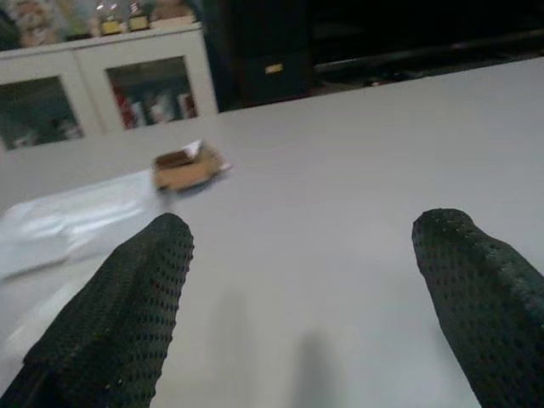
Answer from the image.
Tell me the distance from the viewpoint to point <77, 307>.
Roughly 62 millimetres.

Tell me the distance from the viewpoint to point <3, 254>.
Roughly 288 millimetres.

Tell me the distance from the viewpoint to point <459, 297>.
Roughly 79 millimetres.

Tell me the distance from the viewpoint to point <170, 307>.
Roughly 83 millimetres.

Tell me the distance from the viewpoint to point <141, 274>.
Roughly 69 millimetres.

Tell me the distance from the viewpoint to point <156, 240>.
Roughly 79 millimetres.

